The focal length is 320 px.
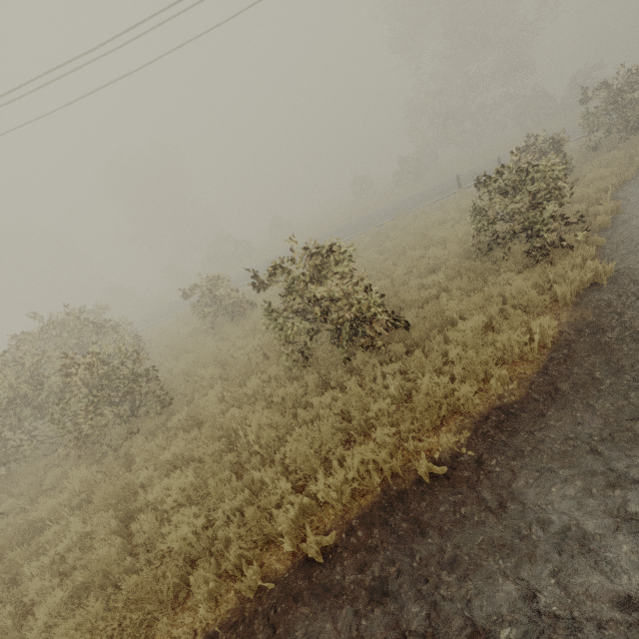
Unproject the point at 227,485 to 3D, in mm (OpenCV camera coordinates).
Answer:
(-1430, 2573, 4945)

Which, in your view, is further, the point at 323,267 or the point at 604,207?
the point at 604,207

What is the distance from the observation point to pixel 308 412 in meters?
5.97

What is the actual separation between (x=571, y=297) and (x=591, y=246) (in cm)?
257

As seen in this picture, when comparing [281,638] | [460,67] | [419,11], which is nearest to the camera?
[281,638]

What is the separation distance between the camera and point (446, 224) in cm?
1366

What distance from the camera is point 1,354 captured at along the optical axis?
852cm

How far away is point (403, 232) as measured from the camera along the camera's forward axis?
15734mm

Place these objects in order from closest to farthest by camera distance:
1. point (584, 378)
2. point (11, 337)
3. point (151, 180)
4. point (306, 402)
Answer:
point (584, 378)
point (306, 402)
point (11, 337)
point (151, 180)

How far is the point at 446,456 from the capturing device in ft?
14.2

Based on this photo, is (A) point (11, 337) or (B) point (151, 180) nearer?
(A) point (11, 337)

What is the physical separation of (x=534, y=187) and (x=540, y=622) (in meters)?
7.51

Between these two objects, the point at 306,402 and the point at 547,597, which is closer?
the point at 547,597

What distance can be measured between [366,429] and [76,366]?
677 centimetres

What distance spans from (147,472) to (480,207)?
9.88 meters

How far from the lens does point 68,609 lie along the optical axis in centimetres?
439

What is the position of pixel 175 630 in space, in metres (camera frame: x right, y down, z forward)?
(-1.68, 3.62, 3.72)

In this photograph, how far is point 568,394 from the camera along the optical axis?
4.44 meters

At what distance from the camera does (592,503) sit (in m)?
3.26

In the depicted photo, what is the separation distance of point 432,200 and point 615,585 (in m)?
20.3

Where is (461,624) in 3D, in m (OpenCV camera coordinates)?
(1.28, 2.74, 2.87)
